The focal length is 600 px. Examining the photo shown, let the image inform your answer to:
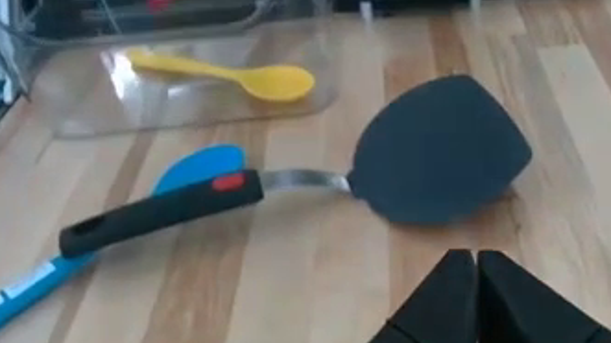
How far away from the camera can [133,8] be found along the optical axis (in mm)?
643

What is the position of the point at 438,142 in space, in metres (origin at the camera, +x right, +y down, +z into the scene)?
(0.087, -0.019, 0.385)

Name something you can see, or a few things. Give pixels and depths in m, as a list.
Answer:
- turner (438, 153): 0.379 m

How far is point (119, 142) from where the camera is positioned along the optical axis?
493mm

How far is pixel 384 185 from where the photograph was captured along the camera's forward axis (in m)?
0.38

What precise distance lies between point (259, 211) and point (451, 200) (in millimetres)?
125

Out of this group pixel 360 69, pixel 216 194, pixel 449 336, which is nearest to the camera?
pixel 449 336

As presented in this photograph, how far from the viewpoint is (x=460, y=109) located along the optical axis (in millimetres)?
394

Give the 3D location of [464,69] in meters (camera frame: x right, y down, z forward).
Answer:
(0.132, -0.086, 0.485)

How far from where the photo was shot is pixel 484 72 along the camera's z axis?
47.5 cm

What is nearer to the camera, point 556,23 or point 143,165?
point 143,165

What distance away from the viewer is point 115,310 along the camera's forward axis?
14.21 inches

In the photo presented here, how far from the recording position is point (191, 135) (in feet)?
1.58

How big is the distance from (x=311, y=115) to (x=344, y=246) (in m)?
0.14

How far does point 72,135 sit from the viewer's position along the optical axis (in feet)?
1.68

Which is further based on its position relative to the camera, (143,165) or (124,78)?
(124,78)

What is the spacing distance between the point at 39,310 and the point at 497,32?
409 mm

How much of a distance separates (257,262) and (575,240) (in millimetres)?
187
